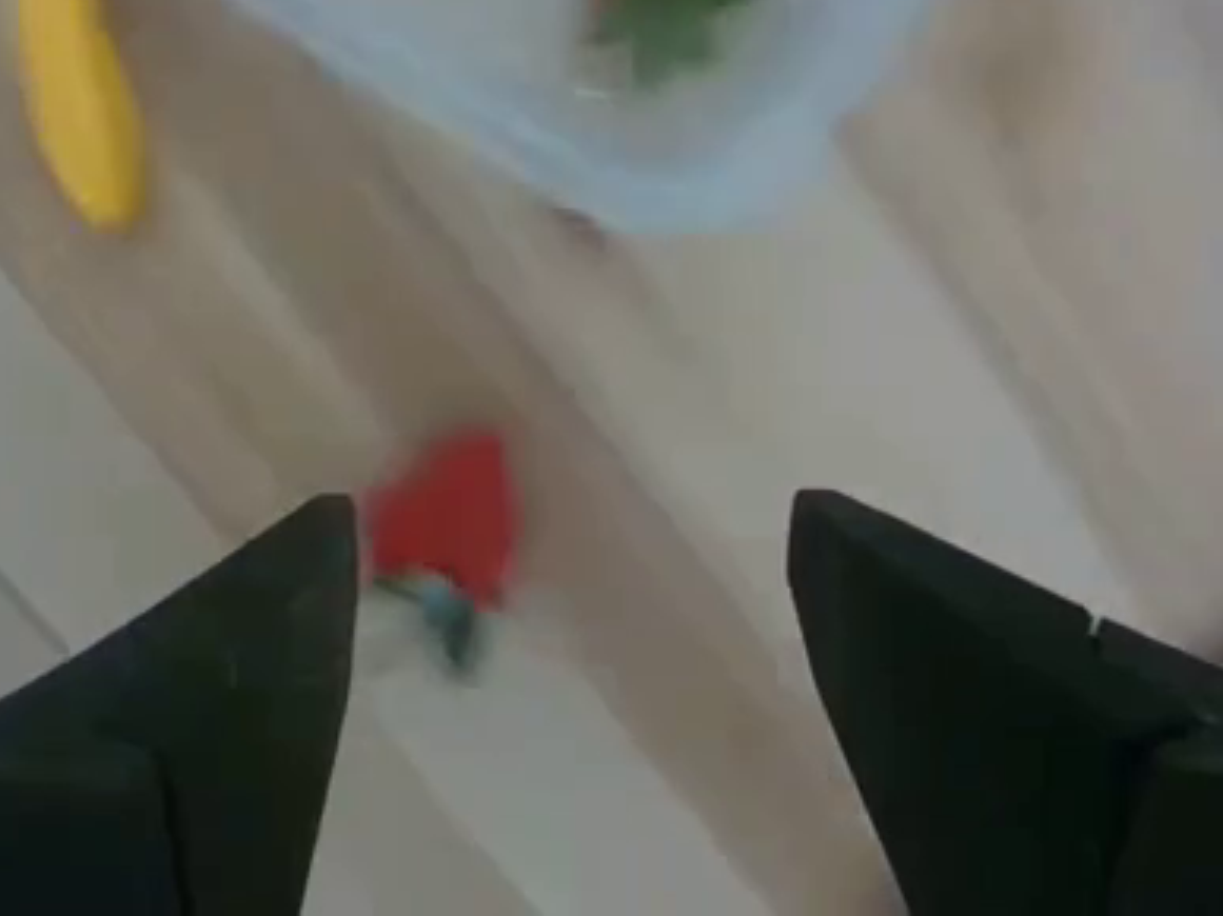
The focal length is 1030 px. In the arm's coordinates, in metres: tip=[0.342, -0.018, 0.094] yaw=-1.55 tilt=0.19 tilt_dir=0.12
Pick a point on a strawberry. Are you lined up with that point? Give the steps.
Strawberry: pixel (450, 522)
Spot straight below the gripper: (537, 354)
Offset right in the picture ≈ -0.018 m
Offset up in the picture ≈ -0.035 m
Picture right, in the arm's axes = (cos(yaw), sin(yaw)) = (cos(-1.55), sin(-1.55)) = (0.021, -1.000)
Picture up, in the arm's axes = (-sin(yaw), cos(yaw)) = (1.000, 0.021)
Move = offset right × picture right + offset up × picture up = -0.018 × (0.021, -1.000) + (-0.035) × (1.000, 0.021) = (-0.035, 0.017) m
New position = tip + move = (0.342, -0.018) + (-0.035, 0.017) = (0.307, -0.001) m
Distance to move = √((-0.035)² + 0.017²) = 0.039 m
Lined up (within 0.02 m)? 0.039 ≥ 0.02, so no
